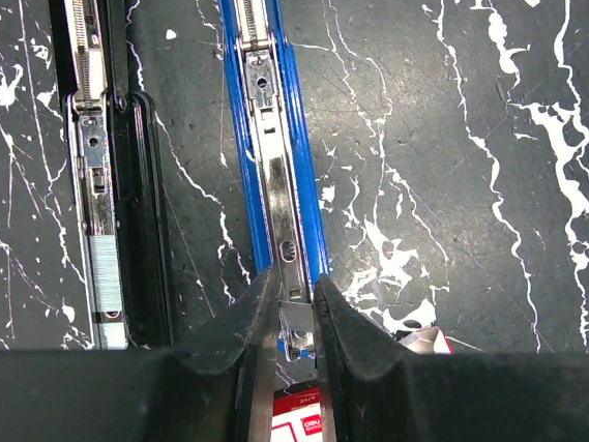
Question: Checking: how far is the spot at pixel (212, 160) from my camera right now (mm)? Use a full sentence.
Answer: In this image, the depth of the spot at pixel (212, 160) is roughly 198mm.

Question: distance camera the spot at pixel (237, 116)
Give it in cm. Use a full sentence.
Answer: The camera sees the spot at pixel (237, 116) at a depth of 17.2cm.

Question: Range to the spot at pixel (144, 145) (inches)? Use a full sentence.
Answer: The distance from the camera to the spot at pixel (144, 145) is 7.4in.

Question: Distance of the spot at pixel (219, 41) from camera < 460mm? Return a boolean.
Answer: true

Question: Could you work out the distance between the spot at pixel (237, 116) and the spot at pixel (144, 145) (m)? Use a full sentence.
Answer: The distance from the spot at pixel (237, 116) to the spot at pixel (144, 145) is 0.048m.

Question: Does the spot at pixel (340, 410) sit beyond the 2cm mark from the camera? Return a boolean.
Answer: true

